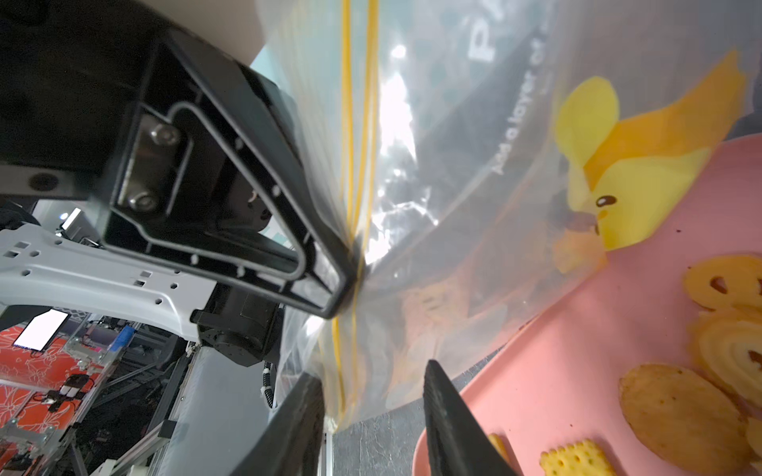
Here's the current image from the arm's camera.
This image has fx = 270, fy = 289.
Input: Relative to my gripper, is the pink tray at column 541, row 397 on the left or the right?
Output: Right!
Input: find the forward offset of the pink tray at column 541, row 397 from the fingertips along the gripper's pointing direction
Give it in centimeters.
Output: Roughly 4.7 centimeters ahead of the tips.
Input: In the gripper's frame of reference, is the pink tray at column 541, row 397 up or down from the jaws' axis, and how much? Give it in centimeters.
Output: Go 7.8 centimeters down.
